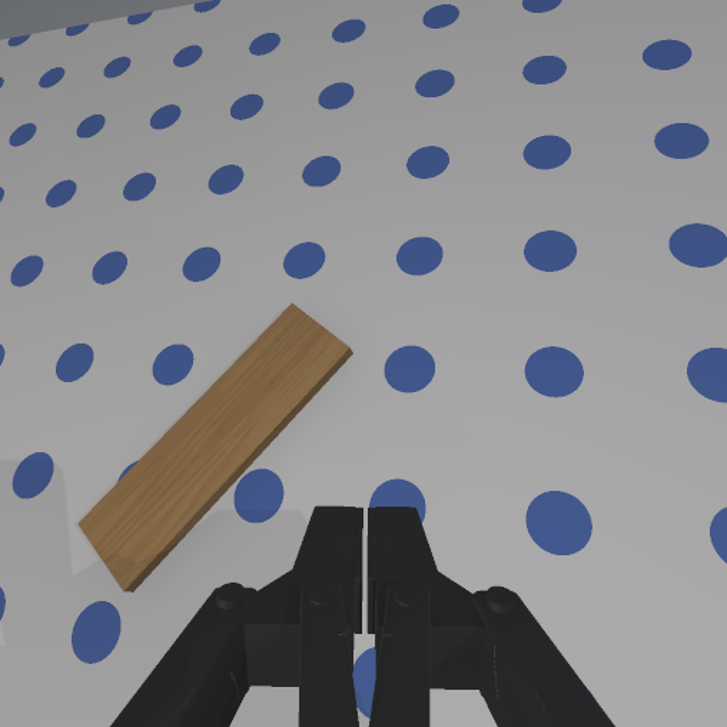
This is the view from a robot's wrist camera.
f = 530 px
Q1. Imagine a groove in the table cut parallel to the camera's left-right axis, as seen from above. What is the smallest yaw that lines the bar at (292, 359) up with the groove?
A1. ~47°.

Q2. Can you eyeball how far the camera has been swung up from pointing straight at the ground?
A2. ~28°.

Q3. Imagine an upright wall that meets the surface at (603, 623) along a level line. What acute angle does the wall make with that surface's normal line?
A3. ~0°.

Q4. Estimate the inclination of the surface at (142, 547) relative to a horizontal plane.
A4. ~0°.

